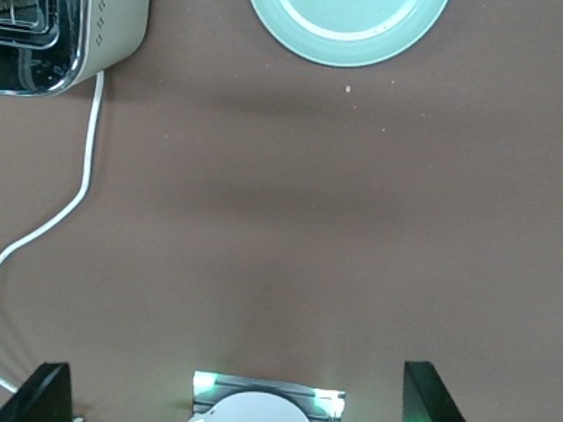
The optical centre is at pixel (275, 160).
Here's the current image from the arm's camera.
[request] where's the toaster relative to the fingertips? xyz in cm, axes x right, y up, z forward
[reply] [-15.0, 16.7, 23.3]
